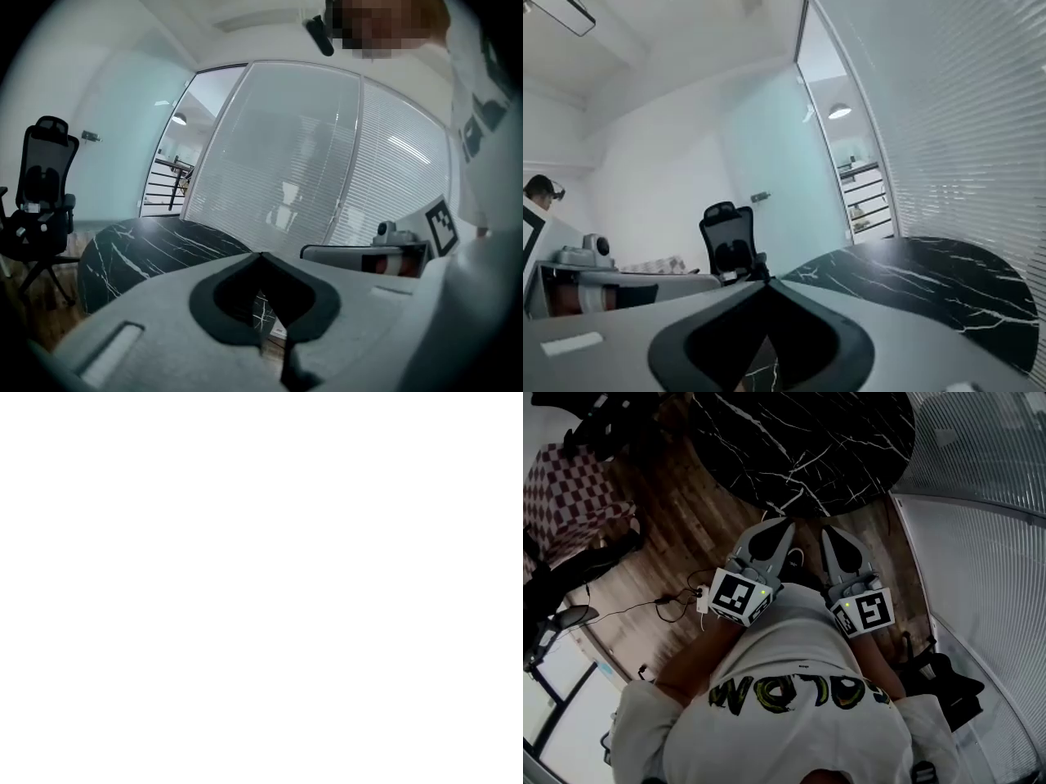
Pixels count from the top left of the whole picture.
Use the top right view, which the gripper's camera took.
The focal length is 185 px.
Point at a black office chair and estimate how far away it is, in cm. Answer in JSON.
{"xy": [728, 236], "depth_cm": 160.0}
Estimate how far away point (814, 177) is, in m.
1.847
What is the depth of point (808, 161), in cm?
184.8
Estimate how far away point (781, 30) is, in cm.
172.4
